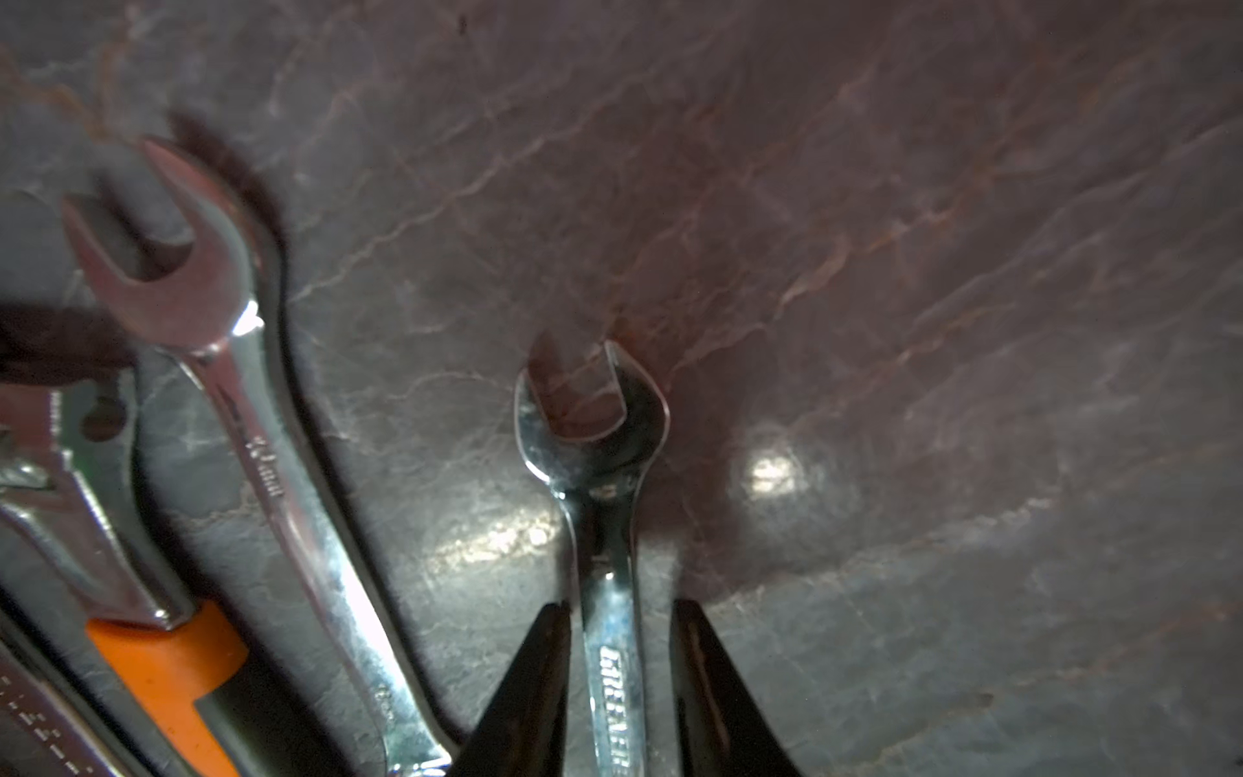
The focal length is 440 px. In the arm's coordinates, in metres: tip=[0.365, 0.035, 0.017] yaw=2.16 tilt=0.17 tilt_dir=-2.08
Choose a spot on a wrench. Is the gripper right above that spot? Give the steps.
Wrench: pixel (610, 513)
Going straight down, the gripper lands at: (617, 615)
Error right in the picture ≈ -0.002 m
Error up in the picture ≈ 0.024 m
Picture right, in the arm's axes = (cos(yaw), sin(yaw)) = (cos(2.16), sin(2.16)) = (-0.556, 0.831)
Picture up, in the arm's axes = (-sin(yaw), cos(yaw)) = (-0.831, -0.556)
Move = error right * picture right + error up * picture up = -0.002 * (-0.556, 0.831) + 0.024 * (-0.831, -0.556) = (-0.019, -0.015) m
Target = tip + move = (0.365, 0.035) + (-0.019, -0.015) = (0.346, 0.020) m
Length of the move = sqrt((-0.019)^2 + (-0.015)^2) = 0.024 m
Lined up (within 0.02 m)? 0.024 >= 0.02, so no
